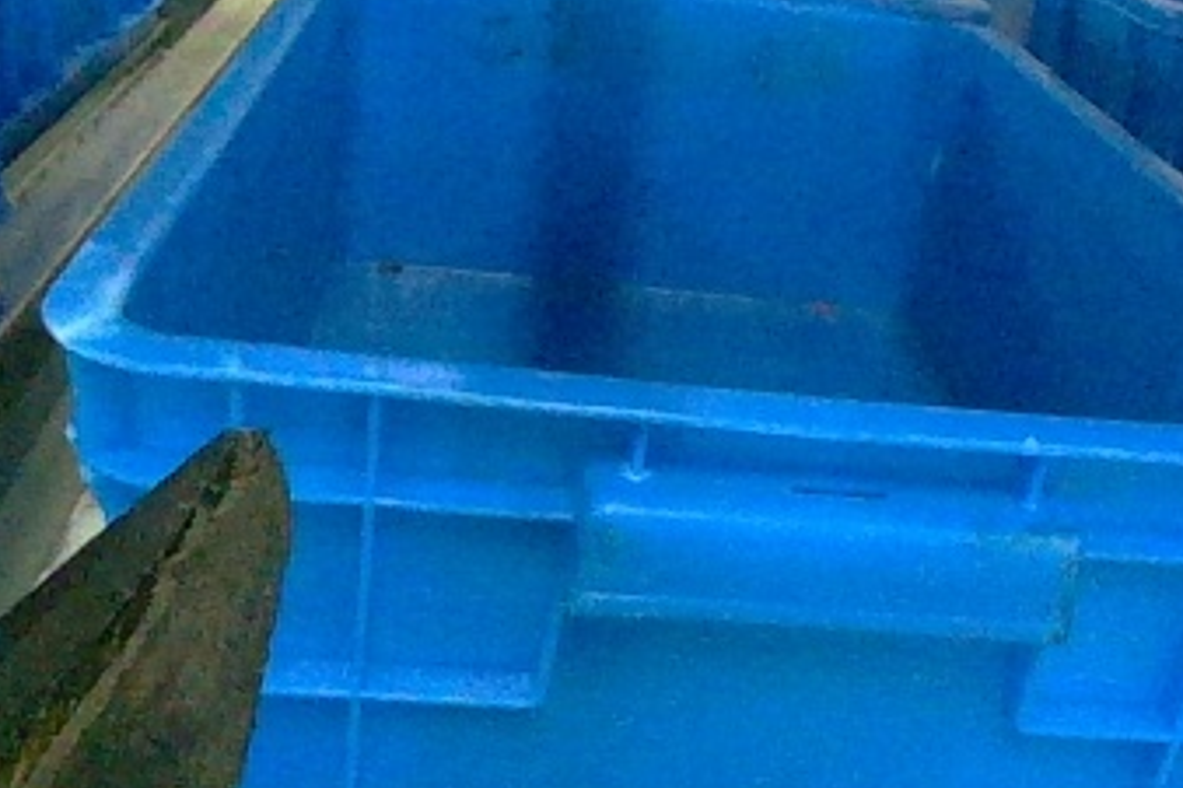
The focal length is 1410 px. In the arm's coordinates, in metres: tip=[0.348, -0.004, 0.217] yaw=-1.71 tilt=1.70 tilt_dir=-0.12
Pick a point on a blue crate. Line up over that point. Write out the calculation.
Blue crate: pixel (712, 436)
Spot straight below the gripper: below the image
Offset right in the image ≈ 0.011 m
Offset up in the image ≈ 0.153 m
Image right, in the arm's axes = (cos(yaw), sin(yaw)) = (cos(-1.71), sin(-1.71)) = (-0.139, -0.990)
Image up, in the arm's axes = (-sin(yaw), cos(yaw)) = (0.990, -0.139)
Move = offset right · image right + offset up · image up = 0.011 · (-0.139, -0.990) + 0.153 · (0.990, -0.139) = (0.150, -0.032) m
Goal = tip + move = (0.348, -0.004) + (0.150, -0.032) = (0.498, -0.036) m
Length of the move = √(0.150² + (-0.032)²) = 0.153 m
Lined up before the move (within 0.02 m)? 0.153 ≥ 0.02, so no
